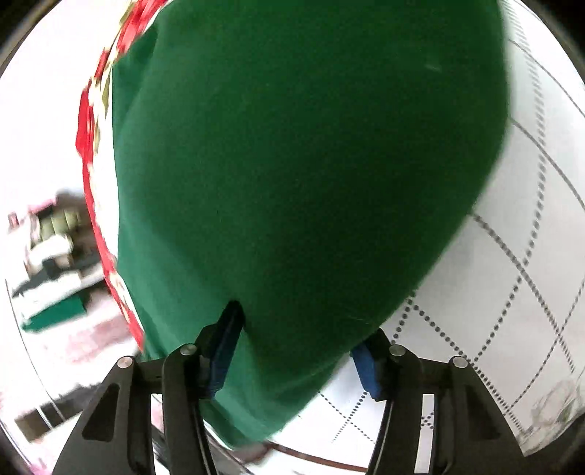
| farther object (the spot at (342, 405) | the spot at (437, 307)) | The spot at (342, 405) |
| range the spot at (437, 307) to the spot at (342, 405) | 8.6 in |
